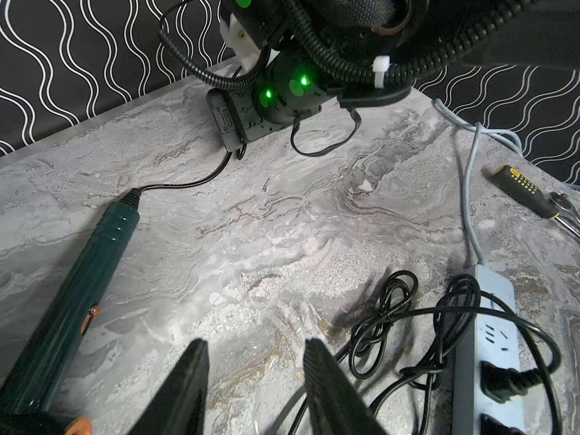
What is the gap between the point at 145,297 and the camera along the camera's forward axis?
242mm

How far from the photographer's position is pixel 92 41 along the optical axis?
0.954 ft

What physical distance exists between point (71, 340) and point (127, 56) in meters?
0.339

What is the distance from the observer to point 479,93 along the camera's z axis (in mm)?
550

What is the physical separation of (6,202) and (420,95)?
659mm

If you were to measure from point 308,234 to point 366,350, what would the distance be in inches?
4.95

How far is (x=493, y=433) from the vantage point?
0.803 feet

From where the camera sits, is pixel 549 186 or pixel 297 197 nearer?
pixel 297 197

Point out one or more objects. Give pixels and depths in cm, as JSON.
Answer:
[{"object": "dark green blow dryer", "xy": [78, 296], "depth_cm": 19.6}]

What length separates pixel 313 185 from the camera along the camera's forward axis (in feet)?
1.193

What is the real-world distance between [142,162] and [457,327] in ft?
1.236

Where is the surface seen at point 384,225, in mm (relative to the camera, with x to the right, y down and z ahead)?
(119, 8, 363)

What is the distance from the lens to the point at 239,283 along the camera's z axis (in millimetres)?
274

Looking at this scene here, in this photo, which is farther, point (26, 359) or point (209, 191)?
point (209, 191)

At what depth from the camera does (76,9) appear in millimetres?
260

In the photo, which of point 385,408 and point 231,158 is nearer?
point 385,408

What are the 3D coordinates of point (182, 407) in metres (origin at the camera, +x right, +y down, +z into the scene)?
(-0.028, 0.045, 0.067)

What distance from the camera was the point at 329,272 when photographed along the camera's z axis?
310 millimetres
